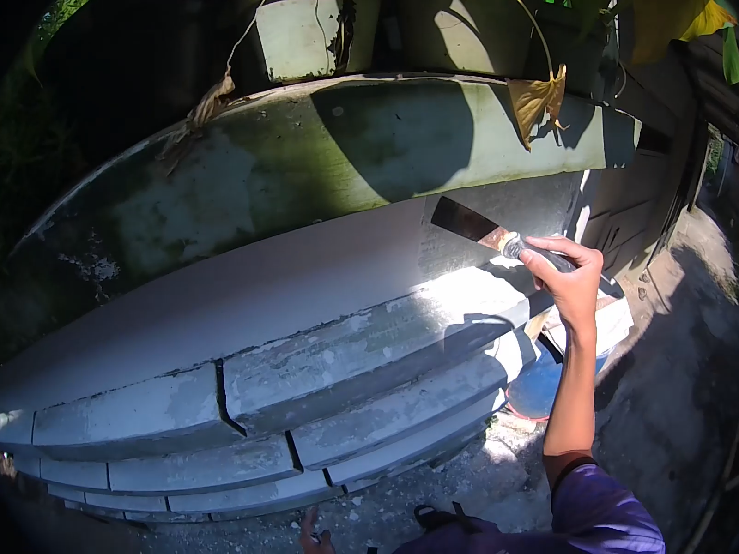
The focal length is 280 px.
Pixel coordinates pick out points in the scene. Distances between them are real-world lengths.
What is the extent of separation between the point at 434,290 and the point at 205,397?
1.109 ft

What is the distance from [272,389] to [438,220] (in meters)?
0.271

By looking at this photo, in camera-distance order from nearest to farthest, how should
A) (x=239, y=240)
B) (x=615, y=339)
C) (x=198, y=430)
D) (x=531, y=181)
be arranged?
(x=239, y=240), (x=198, y=430), (x=531, y=181), (x=615, y=339)

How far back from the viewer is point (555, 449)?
11.69 inches

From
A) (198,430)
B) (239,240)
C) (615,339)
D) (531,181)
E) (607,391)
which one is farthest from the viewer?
(607,391)

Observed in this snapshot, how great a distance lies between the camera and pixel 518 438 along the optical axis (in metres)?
1.269

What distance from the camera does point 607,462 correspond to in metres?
0.976

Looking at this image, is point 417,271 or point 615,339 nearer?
point 417,271

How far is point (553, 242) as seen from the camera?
0.265 meters

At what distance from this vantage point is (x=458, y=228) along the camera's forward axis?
30.8 cm

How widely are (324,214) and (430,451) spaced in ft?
3.373

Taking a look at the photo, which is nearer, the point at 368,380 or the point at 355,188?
the point at 355,188

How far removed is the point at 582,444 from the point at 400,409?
0.358 meters

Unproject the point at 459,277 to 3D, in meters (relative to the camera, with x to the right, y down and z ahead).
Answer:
(0.131, 0.001, 0.403)

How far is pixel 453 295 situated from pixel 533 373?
0.997 meters

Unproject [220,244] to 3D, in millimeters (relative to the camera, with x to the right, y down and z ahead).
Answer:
(-84, -18, 144)

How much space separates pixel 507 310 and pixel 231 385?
371mm

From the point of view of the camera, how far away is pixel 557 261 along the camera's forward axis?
0.887 feet

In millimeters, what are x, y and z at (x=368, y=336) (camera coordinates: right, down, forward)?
(-1, 72, 342)

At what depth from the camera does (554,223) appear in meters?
0.426

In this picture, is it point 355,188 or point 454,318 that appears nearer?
point 355,188

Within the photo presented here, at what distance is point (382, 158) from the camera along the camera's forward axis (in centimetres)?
15.1

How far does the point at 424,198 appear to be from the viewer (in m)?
0.307
